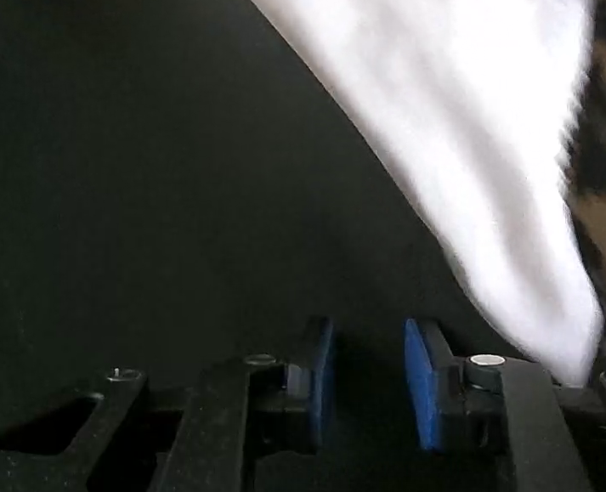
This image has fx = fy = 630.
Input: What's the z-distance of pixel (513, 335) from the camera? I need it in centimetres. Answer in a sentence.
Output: In camera coordinates, pixel (513, 335) has a depth of 15.3 cm.
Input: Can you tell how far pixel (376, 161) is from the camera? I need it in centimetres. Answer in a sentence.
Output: From the lens, pixel (376, 161) is about 17.4 cm away.
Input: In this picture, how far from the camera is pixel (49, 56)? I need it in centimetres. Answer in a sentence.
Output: Pixel (49, 56) sits 22.3 cm from the camera.
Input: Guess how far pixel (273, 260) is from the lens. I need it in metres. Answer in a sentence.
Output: The z-distance from the camera to pixel (273, 260) is 0.170 m.
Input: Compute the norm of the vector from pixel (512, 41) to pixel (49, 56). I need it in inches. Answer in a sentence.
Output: Pixel (512, 41) and pixel (49, 56) sit about 6.7 in from each other.
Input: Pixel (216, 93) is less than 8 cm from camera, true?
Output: nope
